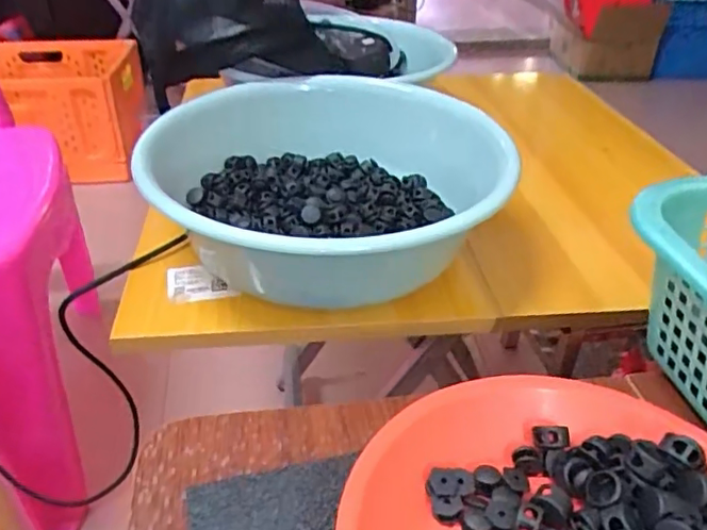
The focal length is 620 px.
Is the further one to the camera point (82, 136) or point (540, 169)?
point (82, 136)

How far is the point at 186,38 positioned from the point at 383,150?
0.266m

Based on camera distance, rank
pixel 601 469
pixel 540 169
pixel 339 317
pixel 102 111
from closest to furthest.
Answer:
1. pixel 601 469
2. pixel 339 317
3. pixel 540 169
4. pixel 102 111

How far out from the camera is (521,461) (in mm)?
302

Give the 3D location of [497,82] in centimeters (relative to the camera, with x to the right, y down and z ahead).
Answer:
(25.2, -32.0, 109.8)

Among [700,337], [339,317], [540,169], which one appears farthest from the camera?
[540,169]

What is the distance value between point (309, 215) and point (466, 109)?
20.2cm

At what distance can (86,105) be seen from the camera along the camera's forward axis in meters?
1.538

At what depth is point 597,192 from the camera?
4.286 ft

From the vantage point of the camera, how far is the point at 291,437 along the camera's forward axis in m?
0.340

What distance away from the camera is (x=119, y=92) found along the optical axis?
1.590 m

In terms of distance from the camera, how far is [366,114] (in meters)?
0.631

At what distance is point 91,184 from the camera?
1.829m

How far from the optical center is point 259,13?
26.32 inches

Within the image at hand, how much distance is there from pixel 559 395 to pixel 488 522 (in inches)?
3.27

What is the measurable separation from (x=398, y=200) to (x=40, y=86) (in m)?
1.440

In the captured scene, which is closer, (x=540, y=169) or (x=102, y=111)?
(x=540, y=169)

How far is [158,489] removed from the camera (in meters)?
0.302

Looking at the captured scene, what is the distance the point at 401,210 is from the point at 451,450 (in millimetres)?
284

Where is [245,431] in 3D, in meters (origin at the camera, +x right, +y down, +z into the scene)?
(-0.059, 0.091, 0.340)

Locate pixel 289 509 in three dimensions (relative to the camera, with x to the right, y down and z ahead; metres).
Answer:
(-0.030, 0.114, 0.289)

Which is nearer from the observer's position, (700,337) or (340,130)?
(700,337)

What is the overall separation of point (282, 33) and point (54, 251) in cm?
41.1
